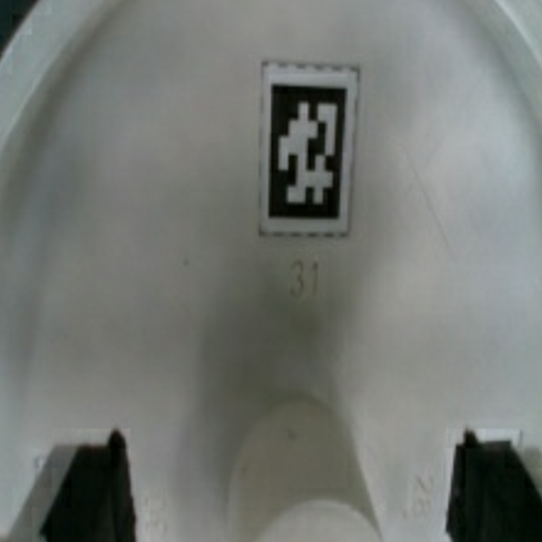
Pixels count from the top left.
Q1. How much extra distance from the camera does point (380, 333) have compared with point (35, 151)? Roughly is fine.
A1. It's 0.03 m deeper.

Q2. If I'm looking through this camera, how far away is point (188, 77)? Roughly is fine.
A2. The depth is 0.09 m.

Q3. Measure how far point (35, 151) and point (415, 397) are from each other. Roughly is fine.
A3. approx 0.11 m

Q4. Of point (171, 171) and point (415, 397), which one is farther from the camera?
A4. That would be point (415, 397).

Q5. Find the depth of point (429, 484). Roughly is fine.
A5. 0.13 m.

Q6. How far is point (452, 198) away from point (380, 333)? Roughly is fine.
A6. approx 0.03 m

